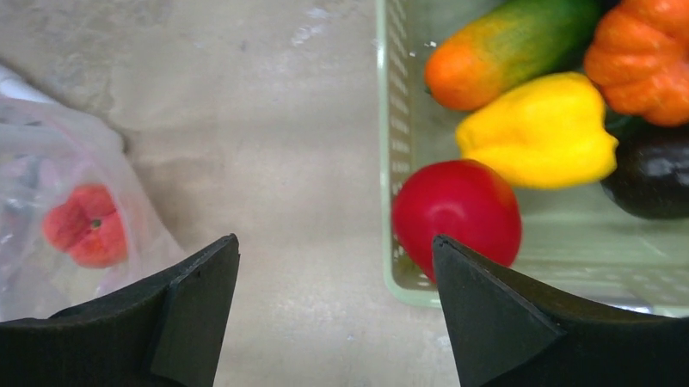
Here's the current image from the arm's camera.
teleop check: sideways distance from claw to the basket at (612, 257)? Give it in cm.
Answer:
20.3 centimetres right.
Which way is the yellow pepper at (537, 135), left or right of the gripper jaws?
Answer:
Right.
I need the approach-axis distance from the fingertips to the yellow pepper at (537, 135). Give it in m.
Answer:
0.091 metres.
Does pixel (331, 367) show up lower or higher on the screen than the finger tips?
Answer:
Lower.
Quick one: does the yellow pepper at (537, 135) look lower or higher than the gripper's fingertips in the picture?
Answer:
Higher.
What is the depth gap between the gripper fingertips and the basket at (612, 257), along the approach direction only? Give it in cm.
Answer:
6.5 centimetres.
